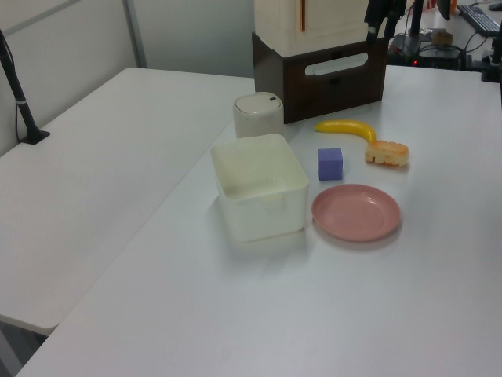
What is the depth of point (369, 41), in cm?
102.1
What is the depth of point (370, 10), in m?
0.977
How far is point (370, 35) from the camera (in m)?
1.013
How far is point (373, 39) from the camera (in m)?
1.019
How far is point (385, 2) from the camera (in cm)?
98.7
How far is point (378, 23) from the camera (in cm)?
99.4
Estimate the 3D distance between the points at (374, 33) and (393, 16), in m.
0.098
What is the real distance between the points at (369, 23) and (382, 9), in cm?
5.0
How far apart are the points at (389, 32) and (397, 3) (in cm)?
7.8
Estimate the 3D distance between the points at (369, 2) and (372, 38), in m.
0.073
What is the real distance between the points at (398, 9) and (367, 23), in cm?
10.1
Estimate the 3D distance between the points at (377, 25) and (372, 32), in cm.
1.9
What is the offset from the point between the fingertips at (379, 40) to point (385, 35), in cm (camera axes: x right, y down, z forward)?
2.3, -2.1, 3.2
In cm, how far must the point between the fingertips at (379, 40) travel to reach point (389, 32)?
4.5
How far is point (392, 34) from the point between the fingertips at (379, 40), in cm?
4.6
